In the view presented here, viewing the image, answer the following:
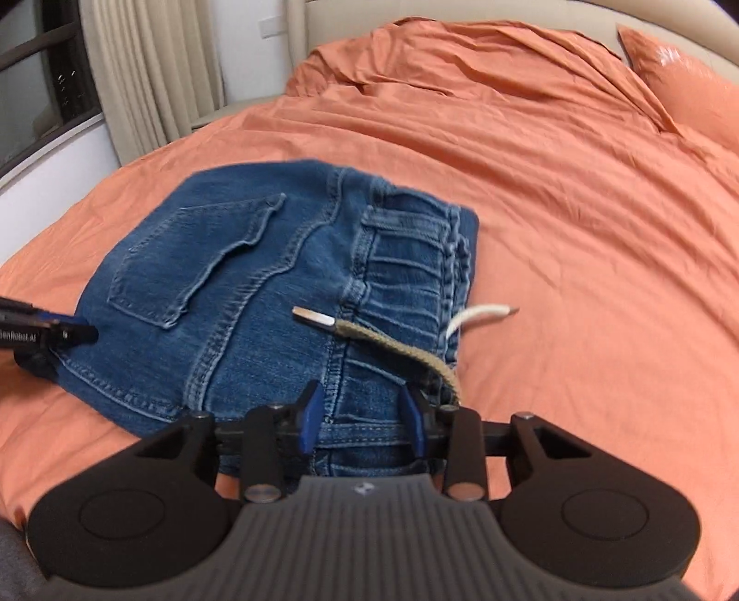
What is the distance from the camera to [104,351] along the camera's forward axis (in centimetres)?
16.7

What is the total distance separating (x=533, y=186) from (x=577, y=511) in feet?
0.966

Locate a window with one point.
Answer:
[41, 83]

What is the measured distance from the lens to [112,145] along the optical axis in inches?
37.37

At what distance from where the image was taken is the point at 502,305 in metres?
0.188

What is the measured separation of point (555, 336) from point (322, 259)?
0.456 ft

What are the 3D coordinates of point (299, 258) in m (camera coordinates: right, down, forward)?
(-0.038, -0.030, 0.192)

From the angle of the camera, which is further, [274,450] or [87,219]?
[87,219]

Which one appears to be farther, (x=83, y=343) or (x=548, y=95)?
(x=548, y=95)

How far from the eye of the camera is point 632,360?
0.484ft

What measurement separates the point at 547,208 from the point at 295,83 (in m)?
0.850

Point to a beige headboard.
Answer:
(462,9)

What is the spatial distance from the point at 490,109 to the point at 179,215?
1.663 feet

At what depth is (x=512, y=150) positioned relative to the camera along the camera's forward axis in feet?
1.093

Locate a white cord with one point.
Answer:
(479, 311)

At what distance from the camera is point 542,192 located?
26.6cm

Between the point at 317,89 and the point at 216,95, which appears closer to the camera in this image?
the point at 317,89

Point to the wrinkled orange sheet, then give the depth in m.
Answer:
(577, 230), 0.236 m

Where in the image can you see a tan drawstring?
(393, 342)

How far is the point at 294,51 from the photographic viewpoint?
968 mm

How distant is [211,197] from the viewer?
0.265 m

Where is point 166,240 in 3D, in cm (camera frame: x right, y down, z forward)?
(-15.4, -5.5, 22.9)
